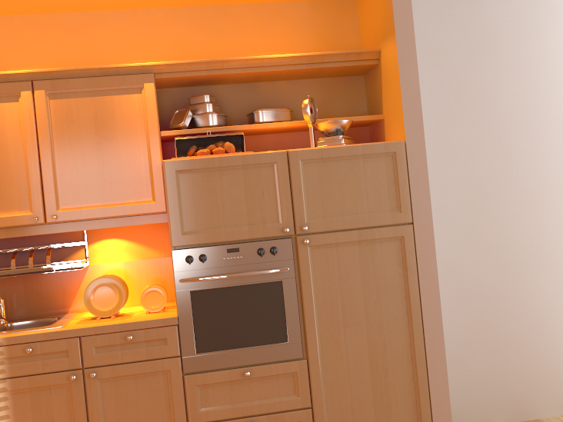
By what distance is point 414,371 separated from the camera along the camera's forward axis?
340cm

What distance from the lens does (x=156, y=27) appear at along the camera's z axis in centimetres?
380

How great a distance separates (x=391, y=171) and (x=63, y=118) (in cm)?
166

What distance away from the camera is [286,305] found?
329 centimetres

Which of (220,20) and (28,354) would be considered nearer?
(28,354)

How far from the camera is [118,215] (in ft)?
11.3

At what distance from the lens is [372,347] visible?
3.37 m

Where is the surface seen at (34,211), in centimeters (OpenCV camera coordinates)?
(-122, 0, 337)

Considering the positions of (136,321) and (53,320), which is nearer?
(136,321)

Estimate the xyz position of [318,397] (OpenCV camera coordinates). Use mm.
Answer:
(177, 903, 3311)

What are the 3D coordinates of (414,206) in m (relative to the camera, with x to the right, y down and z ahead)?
(0.66, -0.02, 3.40)

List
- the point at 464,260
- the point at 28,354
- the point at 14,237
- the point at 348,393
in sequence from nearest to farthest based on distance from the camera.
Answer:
the point at 28,354 < the point at 348,393 < the point at 14,237 < the point at 464,260

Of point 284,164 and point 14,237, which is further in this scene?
point 14,237

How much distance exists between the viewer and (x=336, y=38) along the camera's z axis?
396 centimetres

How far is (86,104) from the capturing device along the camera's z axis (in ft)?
11.2

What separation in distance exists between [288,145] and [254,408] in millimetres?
1481

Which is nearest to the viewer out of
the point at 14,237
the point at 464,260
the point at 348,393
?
the point at 348,393

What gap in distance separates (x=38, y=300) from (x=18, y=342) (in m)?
0.61

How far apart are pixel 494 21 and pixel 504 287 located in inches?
63.3

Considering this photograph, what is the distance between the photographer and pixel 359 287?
336 cm

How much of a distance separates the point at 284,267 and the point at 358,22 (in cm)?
160

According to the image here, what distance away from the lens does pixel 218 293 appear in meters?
3.25

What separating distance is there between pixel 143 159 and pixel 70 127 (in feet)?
1.29
